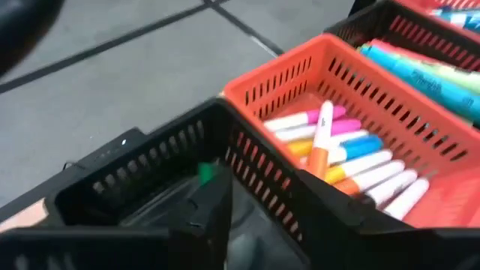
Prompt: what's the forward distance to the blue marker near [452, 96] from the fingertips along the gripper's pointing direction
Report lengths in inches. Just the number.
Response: 4.0

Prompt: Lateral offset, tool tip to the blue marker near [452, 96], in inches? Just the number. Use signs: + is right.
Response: 6.4

